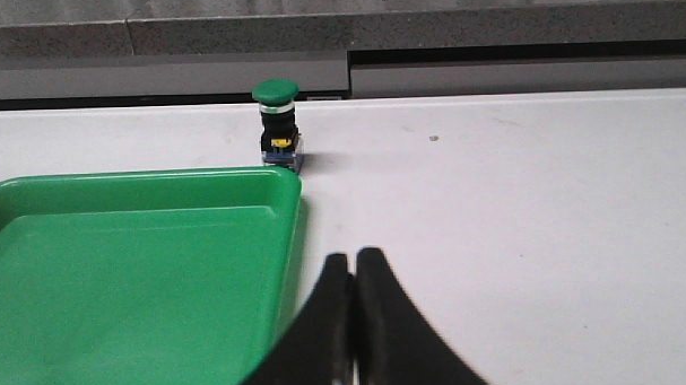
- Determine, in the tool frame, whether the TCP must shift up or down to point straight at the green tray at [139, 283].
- For pointing at the green tray at [139, 283], the required vertical shift in gripper coordinates is down.
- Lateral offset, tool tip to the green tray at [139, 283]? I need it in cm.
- I'd say 14.4 centimeters left.
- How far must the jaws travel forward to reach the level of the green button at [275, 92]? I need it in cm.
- Still 33.7 centimeters.
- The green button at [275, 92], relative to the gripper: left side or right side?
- I'd say left.
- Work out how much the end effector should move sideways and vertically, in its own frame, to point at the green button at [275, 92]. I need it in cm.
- The gripper should go 6.6 centimeters left and 4.9 centimeters down.
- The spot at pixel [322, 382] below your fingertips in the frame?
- Yes.
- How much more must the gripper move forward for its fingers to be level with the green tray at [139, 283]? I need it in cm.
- 21.6 centimeters along the approach axis.
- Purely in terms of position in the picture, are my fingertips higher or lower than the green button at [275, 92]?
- The fingertips are lower in the picture.
